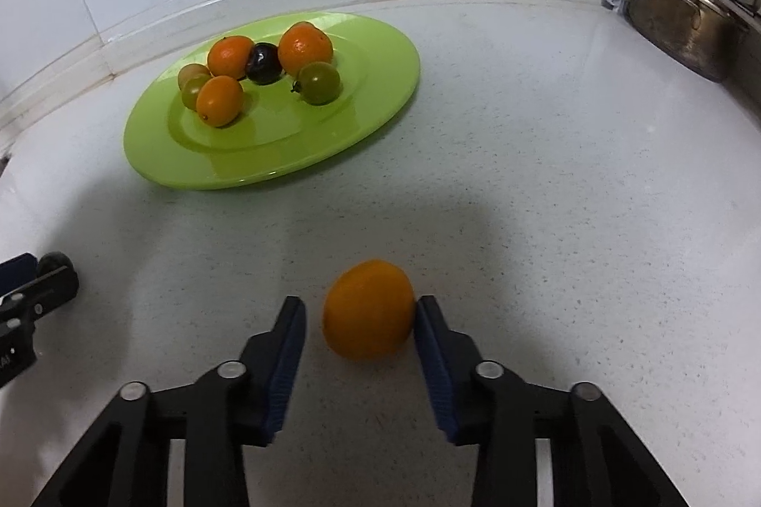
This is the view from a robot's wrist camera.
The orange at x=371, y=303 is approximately 0.03 m in width.
